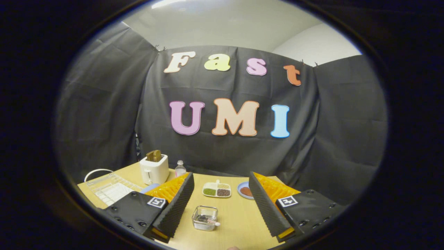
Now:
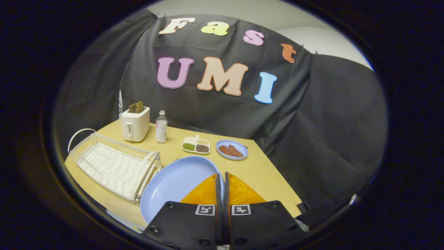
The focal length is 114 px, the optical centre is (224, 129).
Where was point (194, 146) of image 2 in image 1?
[215, 190]
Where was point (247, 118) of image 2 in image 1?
[268, 156]
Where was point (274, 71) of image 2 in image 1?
[285, 101]
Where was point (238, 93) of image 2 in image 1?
[254, 133]
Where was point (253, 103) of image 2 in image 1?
[270, 140]
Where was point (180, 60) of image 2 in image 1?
[191, 104]
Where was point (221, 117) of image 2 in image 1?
[240, 158]
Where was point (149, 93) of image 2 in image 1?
[166, 138]
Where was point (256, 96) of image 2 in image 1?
[272, 133]
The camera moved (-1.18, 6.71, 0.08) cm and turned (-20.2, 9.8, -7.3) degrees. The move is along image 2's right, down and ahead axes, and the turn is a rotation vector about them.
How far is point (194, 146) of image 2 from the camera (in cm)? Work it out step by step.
Same point in image 1: (215, 190)
Lens distortion: too large to triangulate
Depth ≈ 59.0 cm
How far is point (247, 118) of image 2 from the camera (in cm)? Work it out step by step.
Same point in image 1: (268, 156)
Lens distortion: too large to triangulate
Depth ≈ 88.8 cm
